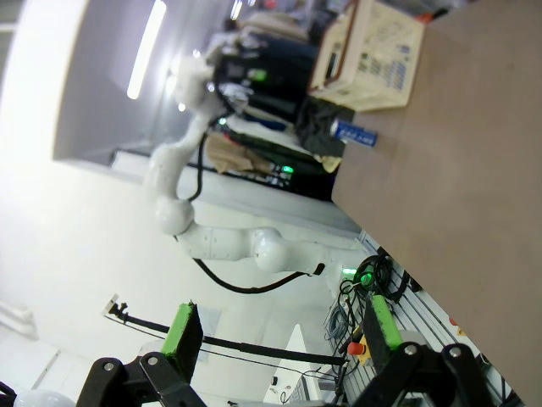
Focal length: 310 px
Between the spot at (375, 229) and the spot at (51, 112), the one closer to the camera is the spot at (375, 229).
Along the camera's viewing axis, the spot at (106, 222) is 159 cm out.
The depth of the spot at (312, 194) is 188 cm.
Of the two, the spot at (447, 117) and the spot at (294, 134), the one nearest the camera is the spot at (447, 117).
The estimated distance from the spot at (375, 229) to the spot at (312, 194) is 114 cm.
